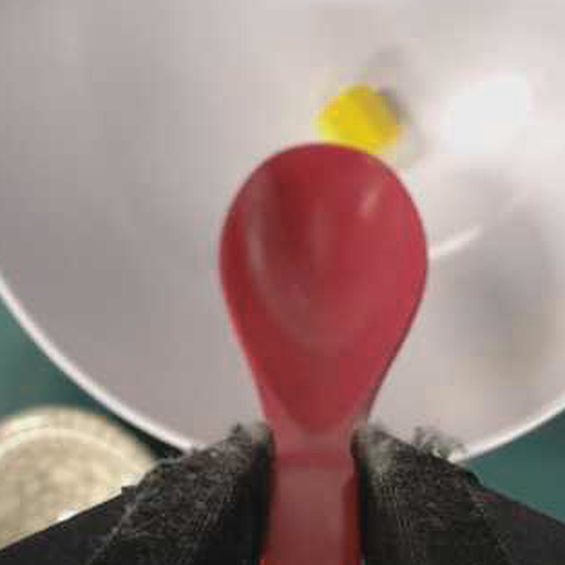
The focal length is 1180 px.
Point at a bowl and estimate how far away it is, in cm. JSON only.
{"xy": [124, 169], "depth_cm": 24.9}
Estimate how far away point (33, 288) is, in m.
0.229
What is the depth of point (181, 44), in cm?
25.5
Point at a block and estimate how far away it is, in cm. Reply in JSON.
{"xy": [357, 118], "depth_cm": 24.1}
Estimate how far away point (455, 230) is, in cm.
25.4
